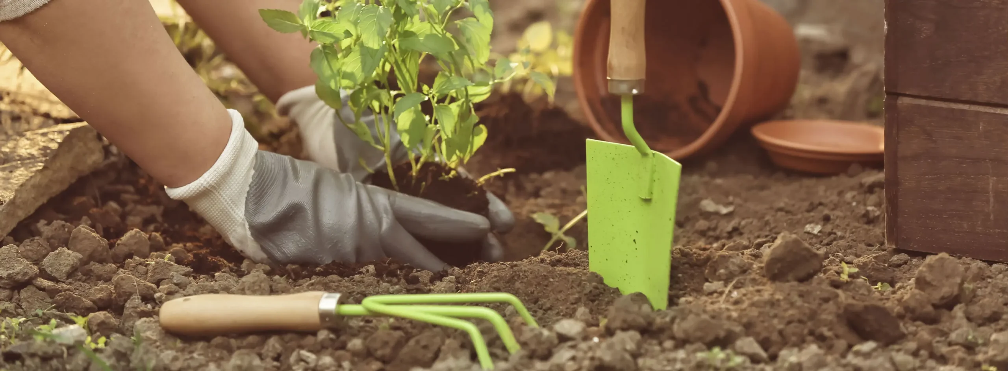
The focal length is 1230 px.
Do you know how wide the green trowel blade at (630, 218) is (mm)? I'd put it at 56 millimetres.
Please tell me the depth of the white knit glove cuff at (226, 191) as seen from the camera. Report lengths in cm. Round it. Looks like 83 centimetres.
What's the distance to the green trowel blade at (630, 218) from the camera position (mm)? Estimated at 782 millimetres.
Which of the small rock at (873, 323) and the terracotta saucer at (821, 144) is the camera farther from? It's the terracotta saucer.
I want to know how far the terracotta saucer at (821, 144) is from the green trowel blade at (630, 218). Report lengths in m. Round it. Best guess: 0.44 metres.
